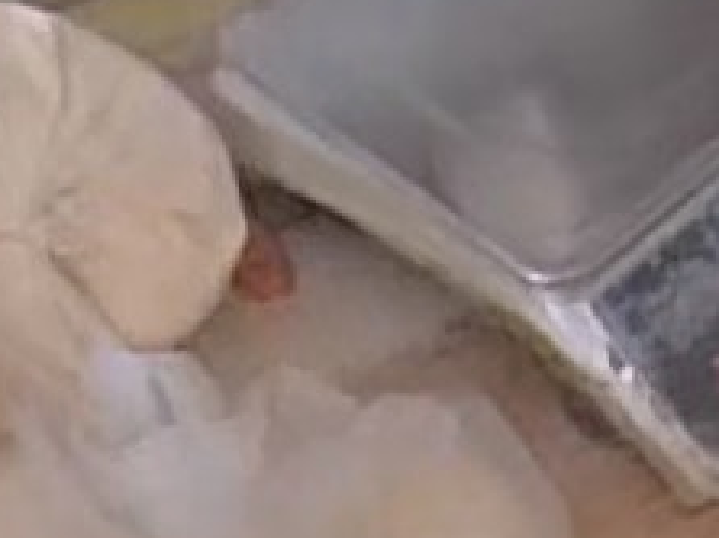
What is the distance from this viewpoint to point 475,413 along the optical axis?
92.3 centimetres

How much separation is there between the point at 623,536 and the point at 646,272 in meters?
0.12

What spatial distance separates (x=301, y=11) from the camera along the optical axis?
101.4cm

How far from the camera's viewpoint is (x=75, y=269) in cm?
94.7

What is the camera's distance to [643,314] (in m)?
0.94

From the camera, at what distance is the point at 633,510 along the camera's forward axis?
94.7 cm

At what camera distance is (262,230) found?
106.6cm

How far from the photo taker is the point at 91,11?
1181 millimetres

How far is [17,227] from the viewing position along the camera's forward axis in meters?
0.94

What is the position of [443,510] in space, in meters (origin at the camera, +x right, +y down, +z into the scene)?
(0.034, 0.099, 0.885)

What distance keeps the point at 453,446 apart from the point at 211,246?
0.495ft

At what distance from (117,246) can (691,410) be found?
0.26 metres

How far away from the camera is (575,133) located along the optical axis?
1.32 metres

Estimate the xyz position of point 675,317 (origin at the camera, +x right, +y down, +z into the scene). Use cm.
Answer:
(14.0, 2.1, 94.7)

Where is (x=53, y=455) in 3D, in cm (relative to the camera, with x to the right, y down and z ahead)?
(-12.2, 7.5, 88.3)
